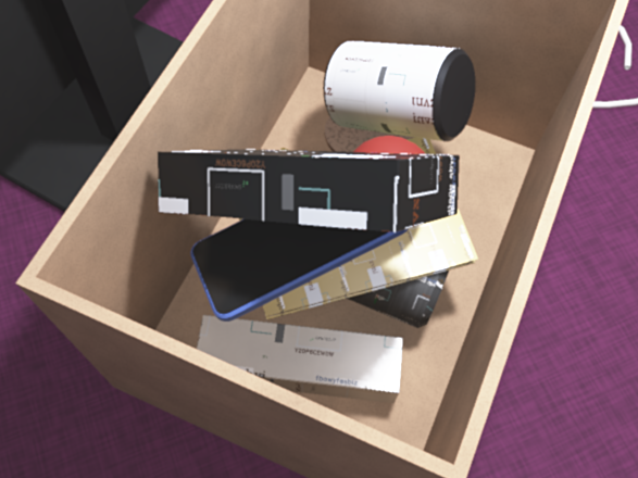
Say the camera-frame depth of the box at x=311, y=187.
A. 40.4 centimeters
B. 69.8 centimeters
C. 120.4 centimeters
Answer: A
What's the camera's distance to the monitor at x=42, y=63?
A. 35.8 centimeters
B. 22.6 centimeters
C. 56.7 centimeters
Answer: C
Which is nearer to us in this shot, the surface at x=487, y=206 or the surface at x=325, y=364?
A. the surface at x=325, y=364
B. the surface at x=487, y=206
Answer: A
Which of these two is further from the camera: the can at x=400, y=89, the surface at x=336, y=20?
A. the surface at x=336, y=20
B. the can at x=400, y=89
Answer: A
